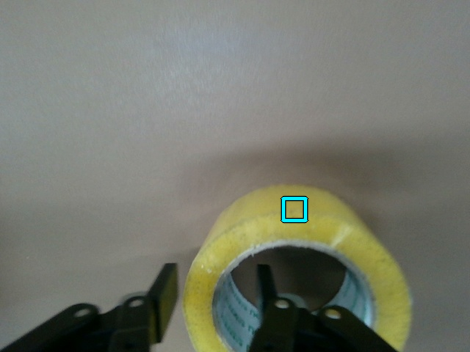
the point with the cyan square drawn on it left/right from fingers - Right: 1.4 inches.
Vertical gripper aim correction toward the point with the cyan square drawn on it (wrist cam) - Up.
